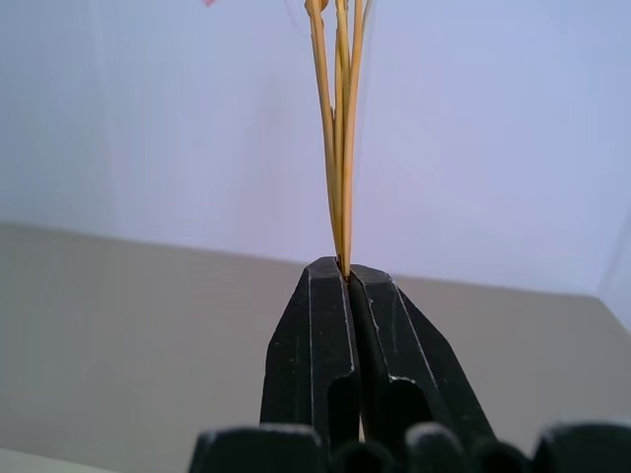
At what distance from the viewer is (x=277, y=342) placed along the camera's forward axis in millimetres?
66

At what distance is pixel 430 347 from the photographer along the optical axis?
0.211 feet

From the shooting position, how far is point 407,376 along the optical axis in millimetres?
59

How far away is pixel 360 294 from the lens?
0.076 metres

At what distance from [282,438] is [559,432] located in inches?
1.35

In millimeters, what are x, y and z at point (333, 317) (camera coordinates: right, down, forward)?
(4, 14, 68)

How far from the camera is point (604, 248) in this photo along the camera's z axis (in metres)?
0.606

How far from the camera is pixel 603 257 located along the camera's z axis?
61.0cm

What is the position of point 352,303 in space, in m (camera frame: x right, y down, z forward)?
(0.008, 0.013, 0.077)

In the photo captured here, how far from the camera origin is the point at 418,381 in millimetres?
59

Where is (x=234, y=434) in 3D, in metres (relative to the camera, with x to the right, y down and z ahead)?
(-0.010, 0.025, 0.048)

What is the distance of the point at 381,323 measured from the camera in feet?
0.220

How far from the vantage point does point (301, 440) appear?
4.7cm
